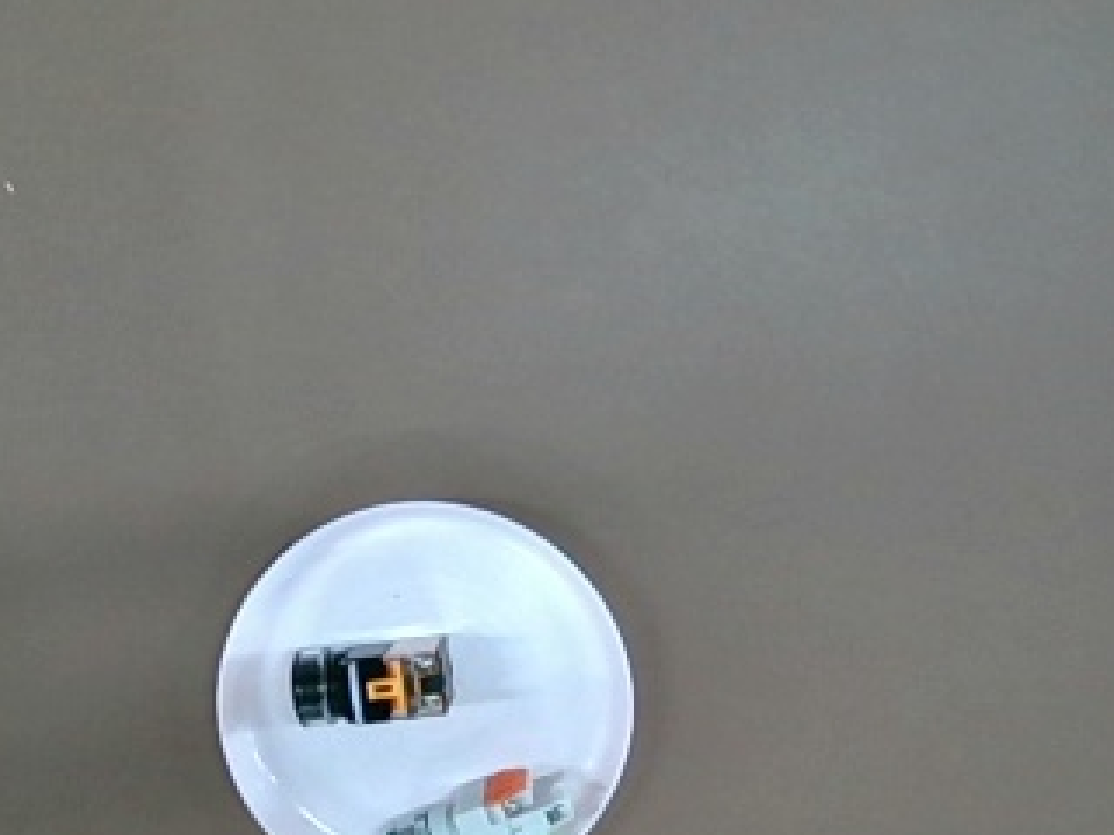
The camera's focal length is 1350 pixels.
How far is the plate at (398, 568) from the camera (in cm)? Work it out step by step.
Physical size ≈ 18.5 cm
Opposite edges: (217, 704), (631, 704)
Size in pixels = 631 - 217 = 414 px
Distance from the camera = focal length × physical size / size in pixels = 1350 × 18.5 / 414 = 60.3 cm
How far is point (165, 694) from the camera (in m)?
0.616
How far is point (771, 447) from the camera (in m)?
0.601
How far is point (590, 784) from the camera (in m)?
0.607
